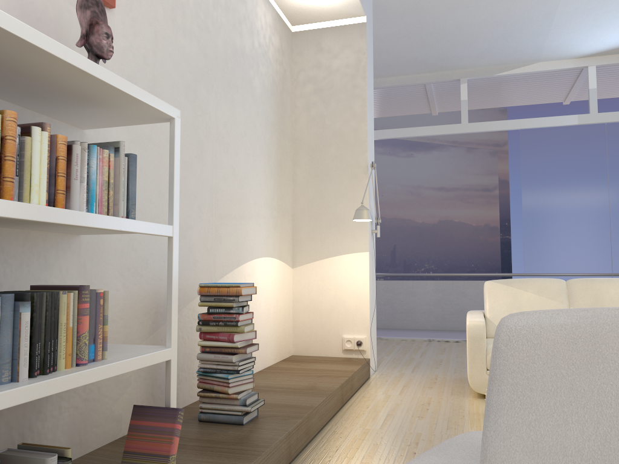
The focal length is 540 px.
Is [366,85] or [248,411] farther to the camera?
[366,85]

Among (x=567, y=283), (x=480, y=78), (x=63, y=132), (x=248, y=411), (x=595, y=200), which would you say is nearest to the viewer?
(x=63, y=132)

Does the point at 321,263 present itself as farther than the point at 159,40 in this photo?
Yes

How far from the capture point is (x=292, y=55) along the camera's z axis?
16.6 ft

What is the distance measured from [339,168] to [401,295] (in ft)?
12.9

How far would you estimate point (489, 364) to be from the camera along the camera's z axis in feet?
12.6

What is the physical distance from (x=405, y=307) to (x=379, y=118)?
6076mm

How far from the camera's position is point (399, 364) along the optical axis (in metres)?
5.29

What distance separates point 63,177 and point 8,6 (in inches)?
30.9

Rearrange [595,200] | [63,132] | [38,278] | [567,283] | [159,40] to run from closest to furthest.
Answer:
[38,278]
[63,132]
[159,40]
[567,283]
[595,200]

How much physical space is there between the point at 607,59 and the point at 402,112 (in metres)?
3.00

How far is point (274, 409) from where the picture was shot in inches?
115

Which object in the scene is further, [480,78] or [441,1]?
[480,78]

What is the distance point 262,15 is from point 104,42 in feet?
8.66

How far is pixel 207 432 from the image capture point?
8.28 feet

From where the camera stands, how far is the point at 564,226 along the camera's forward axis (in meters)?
6.68

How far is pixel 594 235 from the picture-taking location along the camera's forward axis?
6.57m

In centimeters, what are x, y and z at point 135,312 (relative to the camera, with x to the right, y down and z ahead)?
(-84, 39, 258)

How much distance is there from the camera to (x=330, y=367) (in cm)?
424

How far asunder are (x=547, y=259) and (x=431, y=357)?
2.20 meters

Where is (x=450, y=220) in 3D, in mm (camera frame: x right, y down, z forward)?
(3405, -286, 12988)

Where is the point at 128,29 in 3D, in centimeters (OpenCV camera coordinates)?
(-87, -98, 258)

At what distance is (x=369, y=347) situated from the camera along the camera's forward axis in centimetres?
466
